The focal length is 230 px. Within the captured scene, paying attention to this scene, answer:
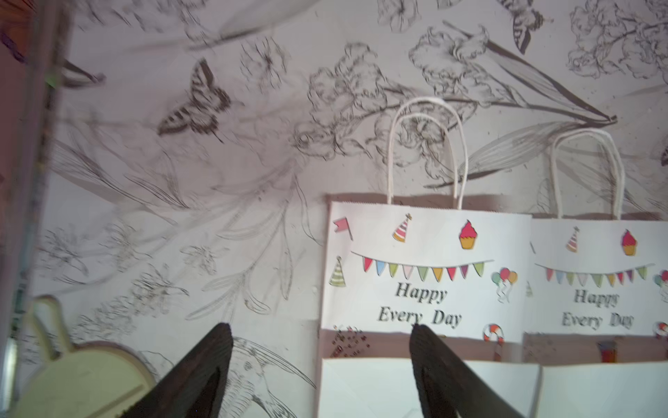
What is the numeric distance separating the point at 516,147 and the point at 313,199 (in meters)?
0.25

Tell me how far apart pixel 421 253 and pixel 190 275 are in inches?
9.38

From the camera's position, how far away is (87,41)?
24.8 centimetres

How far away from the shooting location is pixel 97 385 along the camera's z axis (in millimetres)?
219

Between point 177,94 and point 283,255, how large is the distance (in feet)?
0.64

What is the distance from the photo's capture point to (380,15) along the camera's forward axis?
28.0 centimetres

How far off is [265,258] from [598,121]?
43.1 cm

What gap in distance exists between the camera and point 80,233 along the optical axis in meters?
0.23

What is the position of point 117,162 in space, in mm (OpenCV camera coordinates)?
(-209, -40, 239)

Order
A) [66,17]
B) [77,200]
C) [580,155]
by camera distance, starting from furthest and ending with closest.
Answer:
[580,155], [66,17], [77,200]

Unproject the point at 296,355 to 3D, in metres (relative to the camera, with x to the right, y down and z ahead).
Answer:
(-0.027, 0.142, 0.236)

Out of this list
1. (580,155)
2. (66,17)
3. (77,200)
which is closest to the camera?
(77,200)

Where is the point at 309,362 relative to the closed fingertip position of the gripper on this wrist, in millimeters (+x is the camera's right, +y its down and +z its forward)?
(-14, 99, 141)

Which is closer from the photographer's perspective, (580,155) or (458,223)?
(458,223)

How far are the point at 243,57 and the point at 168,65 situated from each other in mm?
78

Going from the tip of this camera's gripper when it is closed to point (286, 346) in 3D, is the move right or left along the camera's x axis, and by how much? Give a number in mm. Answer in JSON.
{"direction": "left", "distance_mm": 37}

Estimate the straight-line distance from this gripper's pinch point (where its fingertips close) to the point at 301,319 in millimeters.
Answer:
157

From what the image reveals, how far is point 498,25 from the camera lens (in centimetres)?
29.2

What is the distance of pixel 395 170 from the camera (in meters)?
0.26

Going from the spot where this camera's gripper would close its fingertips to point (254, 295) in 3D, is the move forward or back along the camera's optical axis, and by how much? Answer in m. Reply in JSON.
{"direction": "forward", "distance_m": 0.143}

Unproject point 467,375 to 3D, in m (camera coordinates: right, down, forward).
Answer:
(0.043, 0.048, 0.070)

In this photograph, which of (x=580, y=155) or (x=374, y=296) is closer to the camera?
(x=374, y=296)

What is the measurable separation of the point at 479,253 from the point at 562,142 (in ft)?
0.56

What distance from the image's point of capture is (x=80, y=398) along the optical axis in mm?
217

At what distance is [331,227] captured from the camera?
0.814 feet

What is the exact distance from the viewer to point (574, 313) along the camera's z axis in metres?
0.26
